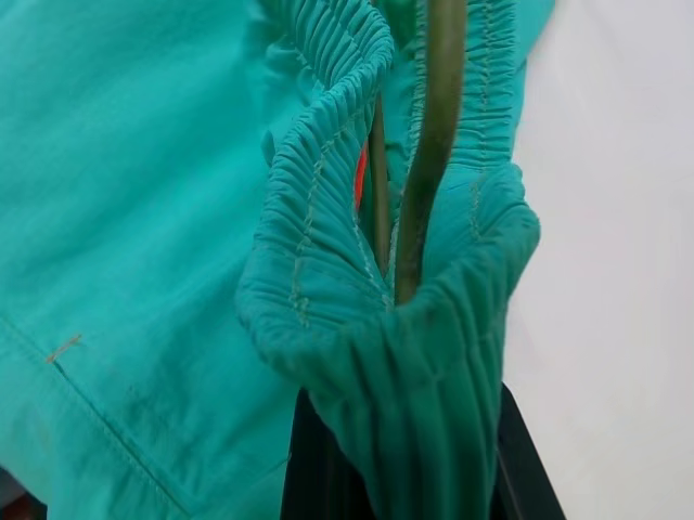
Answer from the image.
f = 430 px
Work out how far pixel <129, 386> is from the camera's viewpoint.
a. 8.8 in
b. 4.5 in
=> b
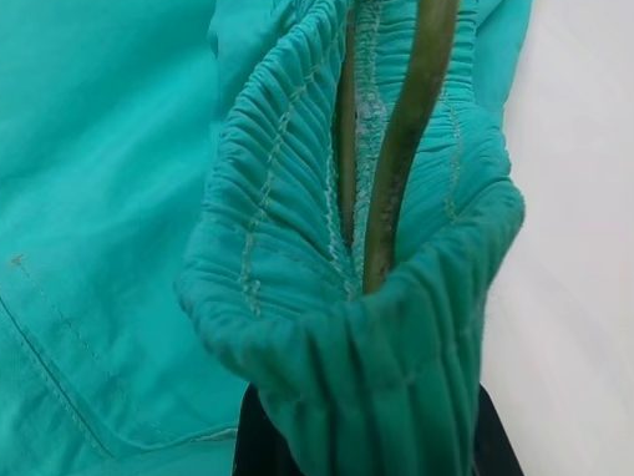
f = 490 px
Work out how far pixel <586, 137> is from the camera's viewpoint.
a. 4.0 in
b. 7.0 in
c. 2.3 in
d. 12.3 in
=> b
